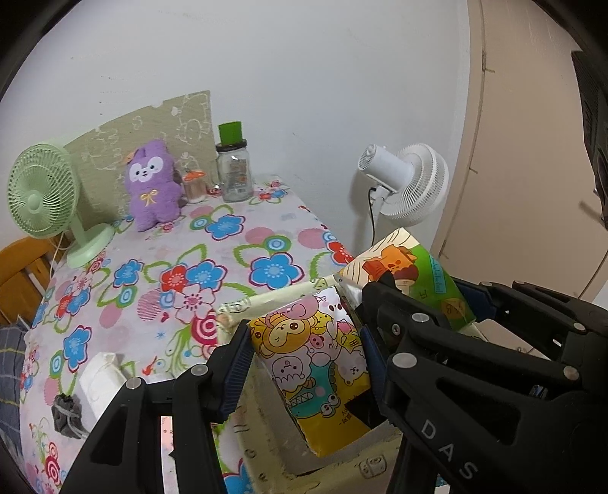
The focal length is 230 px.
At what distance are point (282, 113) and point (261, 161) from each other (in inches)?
6.10

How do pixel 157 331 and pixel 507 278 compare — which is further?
pixel 507 278

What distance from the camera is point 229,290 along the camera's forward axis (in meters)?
0.320

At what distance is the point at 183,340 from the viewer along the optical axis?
0.256 metres

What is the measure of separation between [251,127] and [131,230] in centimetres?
41.4

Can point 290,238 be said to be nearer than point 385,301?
No

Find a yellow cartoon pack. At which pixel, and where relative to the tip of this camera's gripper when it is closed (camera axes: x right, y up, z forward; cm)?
(317, 364), offset (0.5, -0.7, -3.9)

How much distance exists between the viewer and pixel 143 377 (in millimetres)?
210

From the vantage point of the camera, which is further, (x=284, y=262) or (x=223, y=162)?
(x=223, y=162)

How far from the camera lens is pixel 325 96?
0.556 meters

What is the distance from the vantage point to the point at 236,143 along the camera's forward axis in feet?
1.443

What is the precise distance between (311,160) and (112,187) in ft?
1.993

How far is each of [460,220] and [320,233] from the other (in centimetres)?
94.5

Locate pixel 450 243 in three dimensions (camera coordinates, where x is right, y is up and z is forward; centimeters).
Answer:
(77.2, 11.8, 107.8)

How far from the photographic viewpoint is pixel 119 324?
0.863 feet

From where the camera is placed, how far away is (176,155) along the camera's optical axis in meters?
0.503

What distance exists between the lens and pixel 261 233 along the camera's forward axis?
42.2 centimetres

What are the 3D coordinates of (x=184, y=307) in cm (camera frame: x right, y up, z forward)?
(-17.2, -5.9, 29.4)
